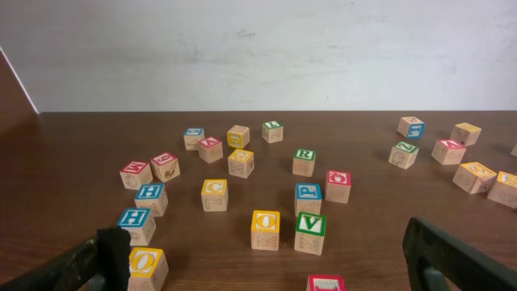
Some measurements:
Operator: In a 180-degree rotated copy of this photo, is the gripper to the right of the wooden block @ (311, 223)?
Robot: Yes.
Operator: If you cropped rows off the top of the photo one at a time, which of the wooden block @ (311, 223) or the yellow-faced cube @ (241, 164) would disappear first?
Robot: The yellow-faced cube.
